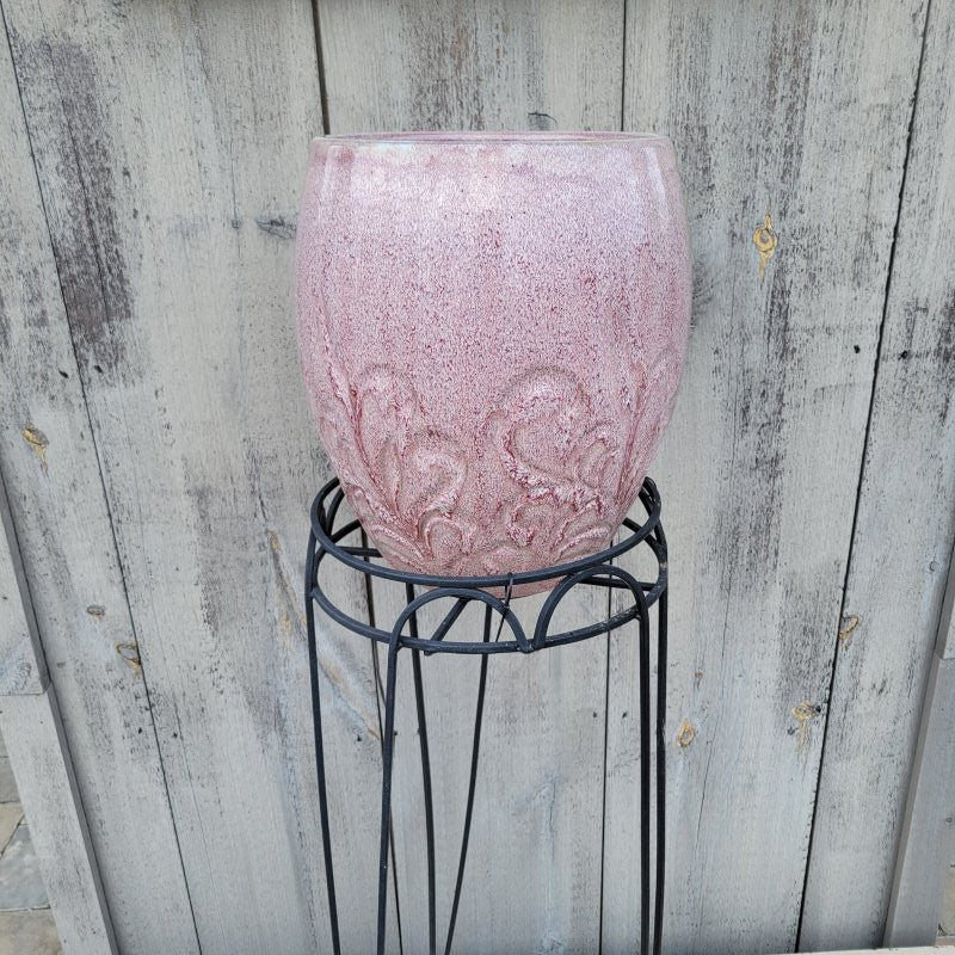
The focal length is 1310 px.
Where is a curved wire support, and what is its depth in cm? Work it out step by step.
Pixel: (484, 585)
Opposite edges: (308, 578), (666, 581)
Size in pixels = √((666 − 308)² + (581 − 578)²) = 358 px
Physical size ≈ 23.6 cm
Depth = focal length × physical size ÷ size in pixels = 1310 × 23.6 ÷ 358 = 86.4 cm
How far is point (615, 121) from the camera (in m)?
1.00
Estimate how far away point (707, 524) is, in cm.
113.6
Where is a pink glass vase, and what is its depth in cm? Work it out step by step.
Pixel: (493, 337)
Opposite edges: (482, 573), (500, 133)
Size in pixels = √((500 − 482)² + (573 − 133)²) = 440 px
Physical size ≈ 26.2 cm
Depth = focal length × physical size ÷ size in pixels = 1310 × 26.2 ÷ 440 = 78.0 cm
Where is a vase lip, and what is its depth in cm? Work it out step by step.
Pixel: (487, 136)
Opposite edges: (312, 143), (666, 140)
Size in pixels = √((666 − 312)² + (143 − 140)²) = 354 px
Physical size ≈ 22.1 cm
Depth = focal length × physical size ÷ size in pixels = 1310 × 22.1 ÷ 354 = 81.8 cm
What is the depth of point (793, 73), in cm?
98.9
